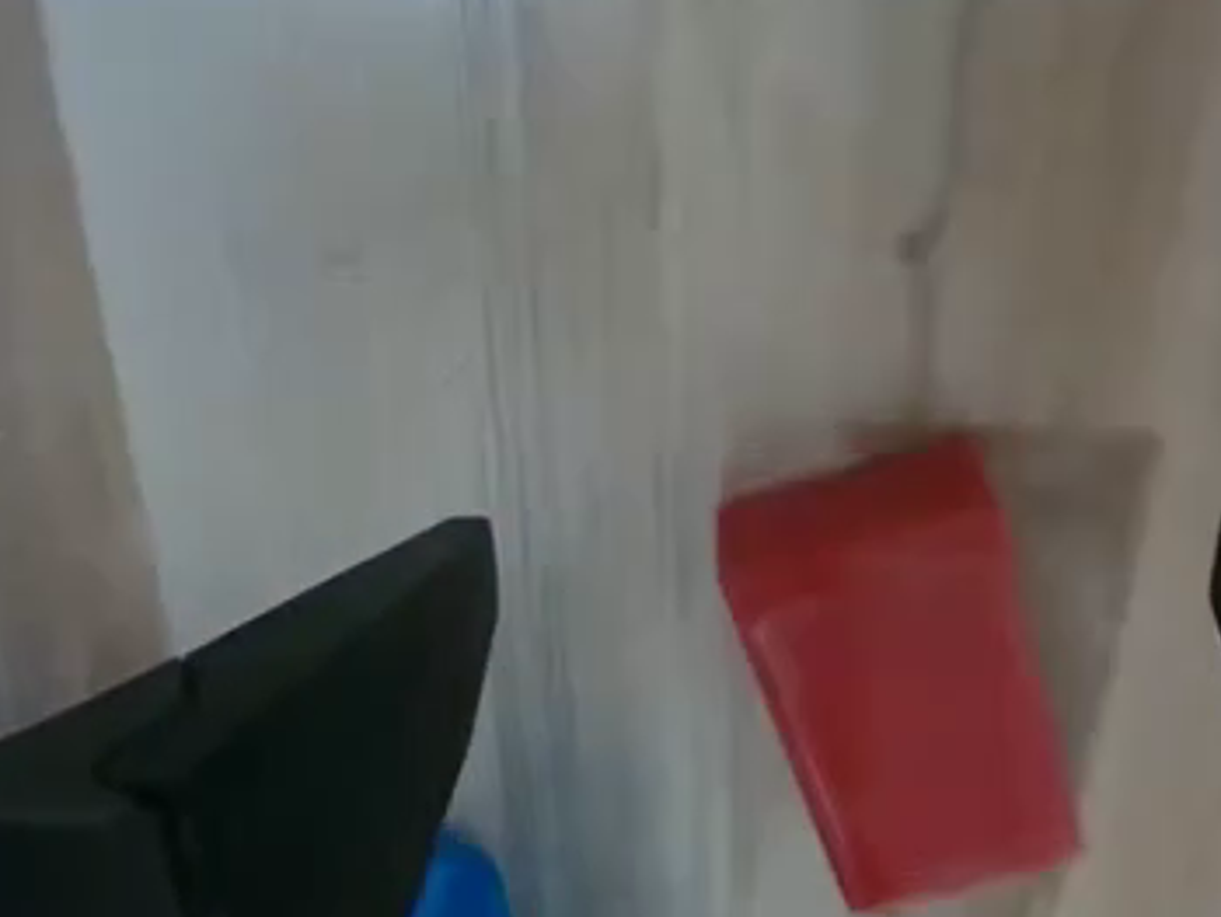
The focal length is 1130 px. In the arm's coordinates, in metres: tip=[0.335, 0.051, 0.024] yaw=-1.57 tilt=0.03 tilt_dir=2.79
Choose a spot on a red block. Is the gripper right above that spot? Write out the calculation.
Red block: at (898, 667)
Where the gripper would land: (852, 417)
Error right in the picture ≈ 0.005 m
Error up in the picture ≈ -0.025 m
Picture right, in the arm's axes = (cos(yaw), sin(yaw)) = (cos(-1.57), sin(-1.57)) = (0.001, -1.000)
Picture up, in the arm's axes = (-sin(yaw), cos(yaw)) = (1.000, 0.001)
Move = error right * picture right + error up * picture up = 0.005 * (0.001, -1.000) + (-0.025) * (1.000, 0.001) = (-0.025, -0.005) m
Goal = tip + move = (0.335, 0.051) + (-0.025, -0.005) = (0.310, 0.046) m
Distance to move = sqrt((-0.025)^2 + (-0.005)^2) = 0.025 m
Lined up (within 0.02 m)? 0.025 >= 0.02, so no
